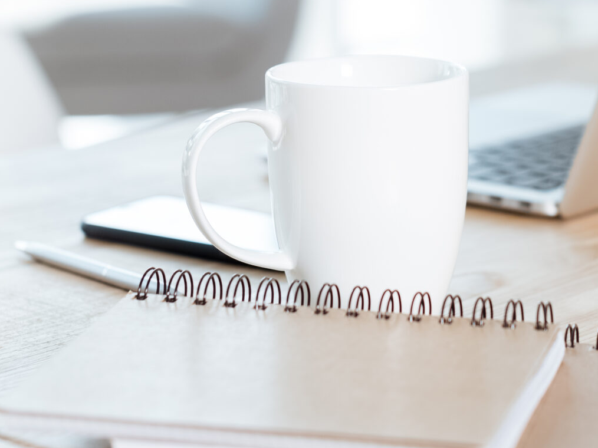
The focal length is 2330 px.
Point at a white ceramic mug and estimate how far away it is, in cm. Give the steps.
Location: (357, 173)
Opposite edges: (188, 200), (466, 151)
Size in pixels = sqrt((466 - 188)^2 + (200 - 151)^2) = 282 px
Actual size ≈ 11.2 cm
Depth = focal length * actual size / size in pixels = 2330 * 11.2 / 282 = 92.5 cm
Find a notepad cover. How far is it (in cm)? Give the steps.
Location: (292, 378)
Opposite edges: (25, 382), (551, 378)
Size in pixels = sqrt((551 - 25)^2 + (382 - 378)^2) = 526 px
Actual size ≈ 18.6 cm
Depth = focal length * actual size / size in pixels = 2330 * 18.6 / 526 = 82.4 cm
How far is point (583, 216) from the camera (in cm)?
116.5
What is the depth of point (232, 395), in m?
0.809
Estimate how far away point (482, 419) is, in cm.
79.0
